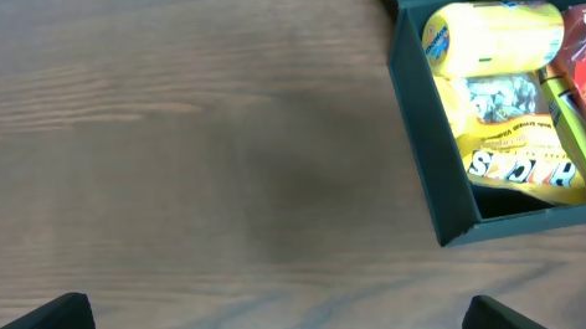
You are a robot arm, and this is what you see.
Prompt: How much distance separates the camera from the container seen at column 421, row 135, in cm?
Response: It's about 33.8cm away.

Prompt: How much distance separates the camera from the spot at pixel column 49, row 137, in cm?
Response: It's about 40.3cm away.

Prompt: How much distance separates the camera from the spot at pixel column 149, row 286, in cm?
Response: It's about 34.0cm away.

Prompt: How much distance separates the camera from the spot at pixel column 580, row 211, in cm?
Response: It's about 27.5cm away.

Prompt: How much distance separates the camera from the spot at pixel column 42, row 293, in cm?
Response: It's about 34.6cm away.

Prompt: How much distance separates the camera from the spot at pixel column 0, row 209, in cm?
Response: It's about 37.9cm away.

